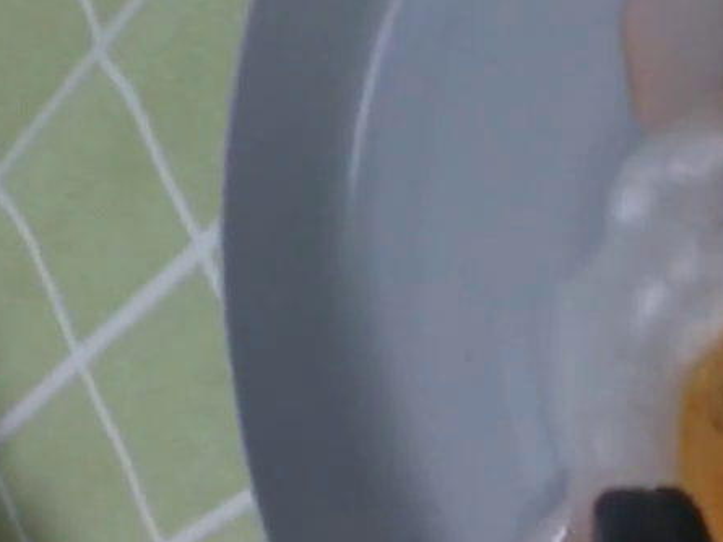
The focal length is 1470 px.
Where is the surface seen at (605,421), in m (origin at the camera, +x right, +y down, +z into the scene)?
(0.028, 0.017, 0.171)

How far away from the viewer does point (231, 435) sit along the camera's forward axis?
256 millimetres

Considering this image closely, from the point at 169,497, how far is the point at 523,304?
10.3cm

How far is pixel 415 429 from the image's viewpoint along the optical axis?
215mm

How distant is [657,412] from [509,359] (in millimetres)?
39

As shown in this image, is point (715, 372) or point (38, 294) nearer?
point (715, 372)

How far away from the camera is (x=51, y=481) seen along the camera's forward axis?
30.3 centimetres

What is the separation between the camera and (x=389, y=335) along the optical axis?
0.215m

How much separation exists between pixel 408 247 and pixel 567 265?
0.027 m

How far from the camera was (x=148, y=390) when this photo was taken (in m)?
0.272

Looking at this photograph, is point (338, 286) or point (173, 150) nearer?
point (338, 286)

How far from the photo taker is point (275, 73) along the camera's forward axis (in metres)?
0.204

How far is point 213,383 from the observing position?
257 millimetres

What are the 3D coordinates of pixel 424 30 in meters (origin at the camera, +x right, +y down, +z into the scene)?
(0.009, -0.033, 0.197)

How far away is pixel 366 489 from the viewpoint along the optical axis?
21.8cm

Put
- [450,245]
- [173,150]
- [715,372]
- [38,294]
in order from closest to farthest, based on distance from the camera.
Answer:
[715,372]
[450,245]
[173,150]
[38,294]

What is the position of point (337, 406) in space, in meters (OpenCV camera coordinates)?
(-0.004, 0.020, 0.218)

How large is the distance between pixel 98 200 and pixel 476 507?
3.98 inches

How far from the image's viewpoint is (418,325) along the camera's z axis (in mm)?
211

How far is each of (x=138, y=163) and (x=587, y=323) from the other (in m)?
0.113

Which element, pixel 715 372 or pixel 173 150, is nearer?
pixel 715 372

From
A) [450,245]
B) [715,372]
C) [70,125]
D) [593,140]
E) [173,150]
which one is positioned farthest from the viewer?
[70,125]

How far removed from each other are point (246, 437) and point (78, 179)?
8.0 cm
